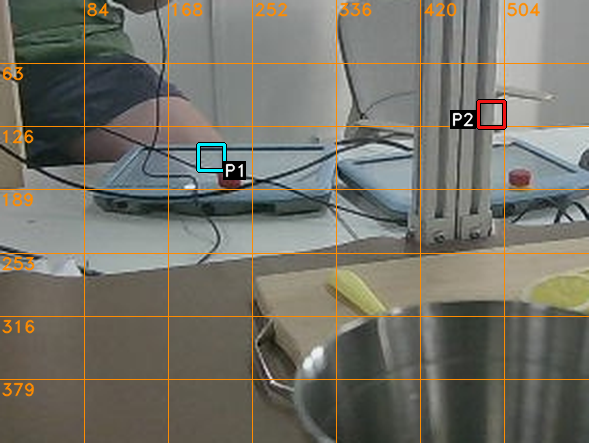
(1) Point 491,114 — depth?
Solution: Point 491,114 is at a depth of 775 mm.
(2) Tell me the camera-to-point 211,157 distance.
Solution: Seen from the camera, point 211,157 lies at a depth of 1328 mm.
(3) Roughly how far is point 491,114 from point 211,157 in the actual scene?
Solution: Straight-line distance, point 491,114 to point 211,157: 617 mm.
